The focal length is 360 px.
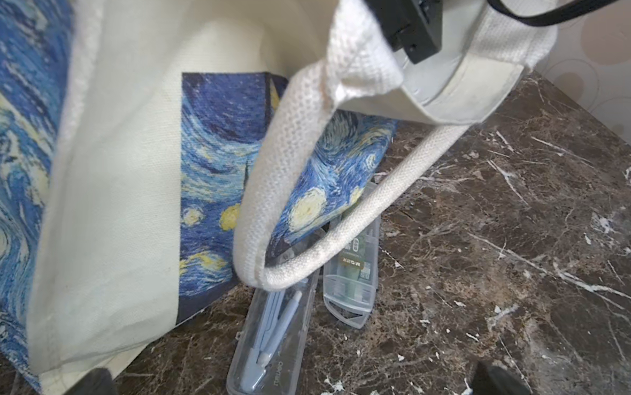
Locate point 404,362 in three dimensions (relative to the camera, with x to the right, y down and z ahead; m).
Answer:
(0.066, 0.117, 0.283)

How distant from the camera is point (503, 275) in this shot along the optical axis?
1.182 feet

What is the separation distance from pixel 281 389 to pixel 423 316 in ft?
0.442

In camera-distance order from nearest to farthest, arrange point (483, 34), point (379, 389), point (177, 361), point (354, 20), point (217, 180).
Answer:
point (354, 20)
point (217, 180)
point (483, 34)
point (177, 361)
point (379, 389)

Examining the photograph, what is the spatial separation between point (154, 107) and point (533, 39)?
0.594 feet

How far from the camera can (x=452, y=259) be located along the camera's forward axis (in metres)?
0.357

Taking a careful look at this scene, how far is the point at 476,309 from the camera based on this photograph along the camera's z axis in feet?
1.080

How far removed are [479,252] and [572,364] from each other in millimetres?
108

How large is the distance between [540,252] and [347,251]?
0.732ft

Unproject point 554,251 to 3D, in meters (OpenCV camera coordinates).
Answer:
(0.251, 0.052, 0.398)

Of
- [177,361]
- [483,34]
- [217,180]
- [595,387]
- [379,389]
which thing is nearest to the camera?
[217,180]

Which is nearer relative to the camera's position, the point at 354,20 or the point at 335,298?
the point at 354,20

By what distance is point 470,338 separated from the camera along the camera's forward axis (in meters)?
0.310

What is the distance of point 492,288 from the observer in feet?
1.138

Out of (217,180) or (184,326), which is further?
(184,326)

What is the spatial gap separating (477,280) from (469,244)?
0.126 ft

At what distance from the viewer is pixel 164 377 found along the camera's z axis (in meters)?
0.234

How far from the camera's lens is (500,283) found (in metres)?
0.353

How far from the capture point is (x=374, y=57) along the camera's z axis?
4.03 inches

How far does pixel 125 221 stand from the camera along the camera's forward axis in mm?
137

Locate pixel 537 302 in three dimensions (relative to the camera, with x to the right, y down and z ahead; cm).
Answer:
(20.4, 9.0, 35.0)

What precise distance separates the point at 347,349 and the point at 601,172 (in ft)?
1.520
